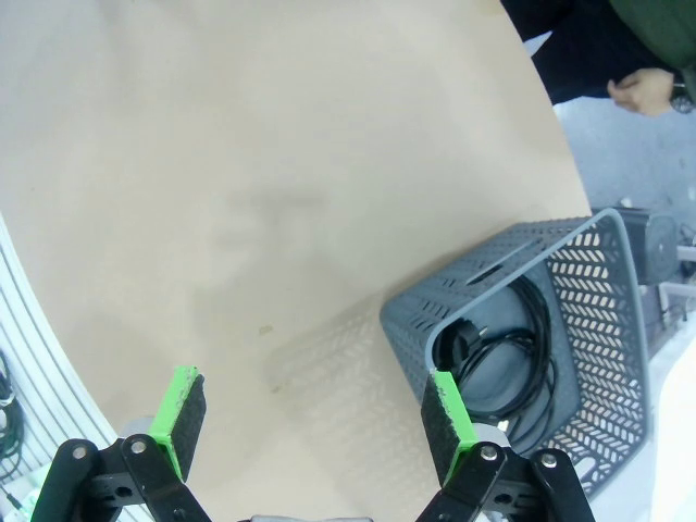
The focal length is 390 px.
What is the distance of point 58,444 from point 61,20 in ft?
1.450

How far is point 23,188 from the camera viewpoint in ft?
0.916

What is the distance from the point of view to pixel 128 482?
0.254 feet

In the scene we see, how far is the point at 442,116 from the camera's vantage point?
0.370 metres

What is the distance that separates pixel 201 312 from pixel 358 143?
21.0cm

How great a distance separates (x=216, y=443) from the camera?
13.69 inches

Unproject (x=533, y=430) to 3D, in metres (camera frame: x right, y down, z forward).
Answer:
(0.231, 0.199, 0.425)

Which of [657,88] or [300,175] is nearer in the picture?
[300,175]

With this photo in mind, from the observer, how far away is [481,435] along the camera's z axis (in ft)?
0.324

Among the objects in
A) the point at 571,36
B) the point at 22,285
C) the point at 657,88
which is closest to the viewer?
the point at 22,285

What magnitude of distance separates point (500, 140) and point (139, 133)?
36.1 centimetres

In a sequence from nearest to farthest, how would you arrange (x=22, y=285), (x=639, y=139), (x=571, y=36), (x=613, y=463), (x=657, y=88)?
(x=22, y=285) < (x=613, y=463) < (x=657, y=88) < (x=571, y=36) < (x=639, y=139)

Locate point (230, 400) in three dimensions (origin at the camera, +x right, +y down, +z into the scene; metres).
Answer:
(-0.111, 0.124, 0.347)

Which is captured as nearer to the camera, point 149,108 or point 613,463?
point 149,108

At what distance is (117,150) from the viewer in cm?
30.1

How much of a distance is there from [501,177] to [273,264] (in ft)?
0.831

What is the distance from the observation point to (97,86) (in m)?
0.288

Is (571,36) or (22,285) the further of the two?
(571,36)

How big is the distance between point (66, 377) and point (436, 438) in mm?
363

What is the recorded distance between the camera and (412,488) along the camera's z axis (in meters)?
0.405

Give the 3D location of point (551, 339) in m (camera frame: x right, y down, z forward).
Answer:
(0.245, 0.084, 0.426)

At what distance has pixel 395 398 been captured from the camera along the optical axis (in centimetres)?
38.7

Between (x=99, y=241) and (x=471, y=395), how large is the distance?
1.333ft
